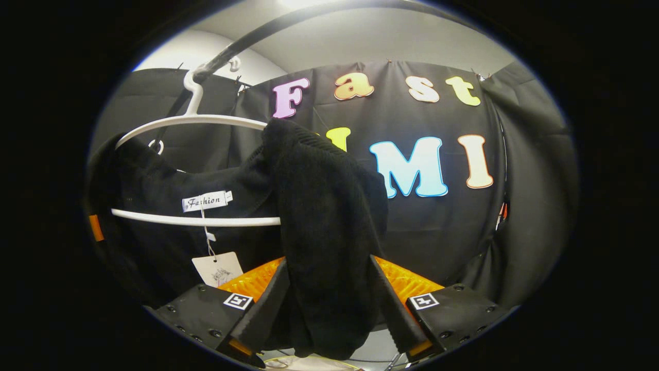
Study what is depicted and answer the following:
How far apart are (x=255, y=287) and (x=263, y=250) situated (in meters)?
0.058

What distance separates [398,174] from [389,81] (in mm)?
628

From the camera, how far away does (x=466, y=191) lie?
0.577m

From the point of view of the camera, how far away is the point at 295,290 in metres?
0.120

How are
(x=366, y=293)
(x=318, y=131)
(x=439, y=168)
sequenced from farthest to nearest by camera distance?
1. (x=318, y=131)
2. (x=439, y=168)
3. (x=366, y=293)

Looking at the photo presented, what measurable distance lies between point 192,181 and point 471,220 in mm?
942

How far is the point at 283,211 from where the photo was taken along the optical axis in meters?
0.123

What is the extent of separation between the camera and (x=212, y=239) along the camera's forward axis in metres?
0.111

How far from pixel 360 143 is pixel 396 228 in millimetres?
476

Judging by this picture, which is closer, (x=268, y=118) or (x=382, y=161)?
(x=382, y=161)

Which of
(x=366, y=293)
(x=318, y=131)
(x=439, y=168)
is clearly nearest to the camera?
(x=366, y=293)

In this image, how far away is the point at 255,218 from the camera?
4.72 inches

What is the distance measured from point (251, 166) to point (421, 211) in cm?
71.1

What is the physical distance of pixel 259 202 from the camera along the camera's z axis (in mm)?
127

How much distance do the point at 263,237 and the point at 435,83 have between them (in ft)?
3.690

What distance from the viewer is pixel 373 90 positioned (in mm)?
731

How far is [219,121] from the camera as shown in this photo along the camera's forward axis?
0.336 feet

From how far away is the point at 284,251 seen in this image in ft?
0.411

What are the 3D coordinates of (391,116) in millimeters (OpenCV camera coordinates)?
(296, -415, 705)

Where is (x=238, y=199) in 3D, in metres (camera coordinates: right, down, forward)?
(-0.080, 0.009, 0.125)

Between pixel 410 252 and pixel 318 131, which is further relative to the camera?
pixel 318 131

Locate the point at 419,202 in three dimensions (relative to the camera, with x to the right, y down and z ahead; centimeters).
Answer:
(39.2, 6.5, 65.3)

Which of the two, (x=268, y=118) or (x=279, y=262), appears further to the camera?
(x=268, y=118)
